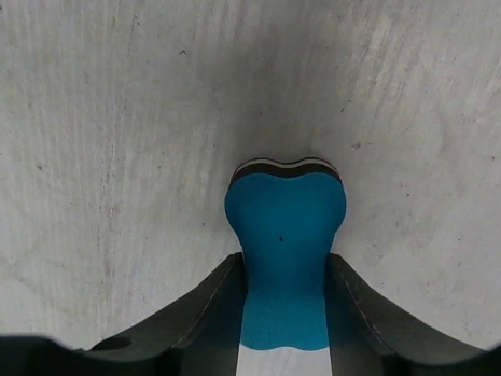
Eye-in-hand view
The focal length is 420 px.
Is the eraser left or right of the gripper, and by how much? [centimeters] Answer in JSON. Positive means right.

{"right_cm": 0.1}

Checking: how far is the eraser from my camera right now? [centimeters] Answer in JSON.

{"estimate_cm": 14.4}

